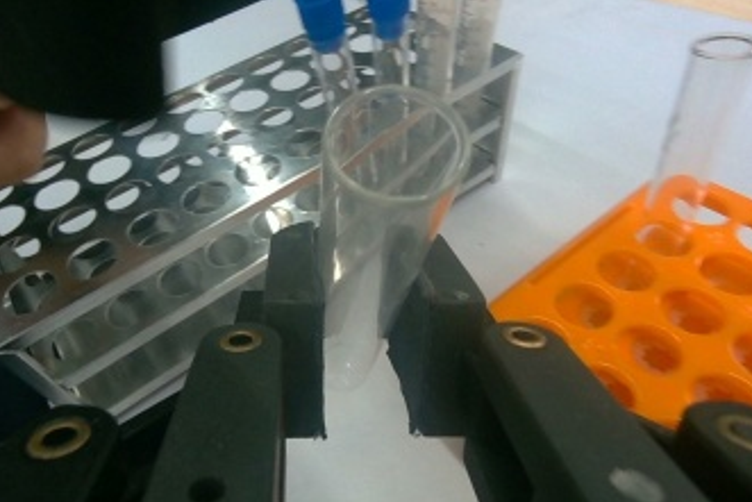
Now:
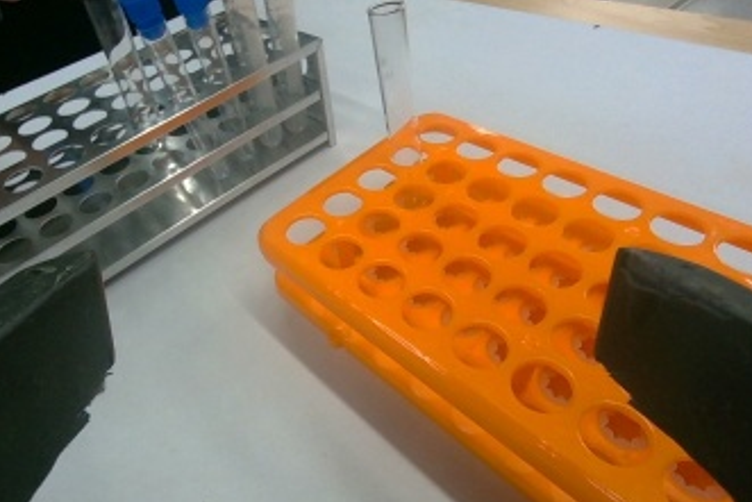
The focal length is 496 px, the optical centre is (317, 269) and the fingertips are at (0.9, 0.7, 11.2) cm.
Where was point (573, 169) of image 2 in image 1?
out of view
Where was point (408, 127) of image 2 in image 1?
[658, 194]
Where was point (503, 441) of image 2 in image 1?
out of view
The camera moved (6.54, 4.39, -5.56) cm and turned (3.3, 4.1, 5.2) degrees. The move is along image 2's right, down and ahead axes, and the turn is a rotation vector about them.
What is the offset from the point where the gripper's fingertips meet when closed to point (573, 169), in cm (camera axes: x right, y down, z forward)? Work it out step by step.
In image 1: out of view, so can't triangulate
Estimated depth ≈ 21.3 cm
Right of the camera = (x - centre x) · depth / focal length = (573 - 317) · 21.3 / 496 = 11.0 cm
Down from the camera = (y - centre y) · depth / focal length = (169 - 269) · 21.3 / 496 = -4.3 cm
From the fingertips = (right, down, depth) - fingertips = (11.0, -4.3, 21.3) - (0.9, 0.7, 11.2) = (10.1, -5.0, 10.1) cm
Would closing now pinch that exact spot? no
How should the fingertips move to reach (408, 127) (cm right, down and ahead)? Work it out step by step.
In image 1: (658, 194)
Lens distortion: small
Without the rotation = (658, 194) rotated by (-3.3, -4.1, -5.2) degrees = (599, 198)
Parallax in x = 599 - 408 = 191 px
Pixels from centre = 599 - 317 = 282 px
Depth = (focal length · move right - pixels from centre · move ahead) / parallax = (496 · 6.54 - 282 · (-5.56)) / 191 = (3243.84 - (-1567.92)) / 191 = 4811.76 / 191 = 25.2 cm
Right of the camera = (x - centre x) · depth / focal length = (408 - 317) · 25.2 / 496 = 4.6 cm
Down from the camera = (y - centre y) · depth / focal length = (127 - 269) · 25.2 / 496 = -7.2 cm
From the fingertips = (right, down, depth) - fingertips = (4.6, -7.2, 25.2) - (0.9, 0.7, 11.2) = (3.7, -7.9, 14.0) cm
Would closing now pinch that exact spot? no
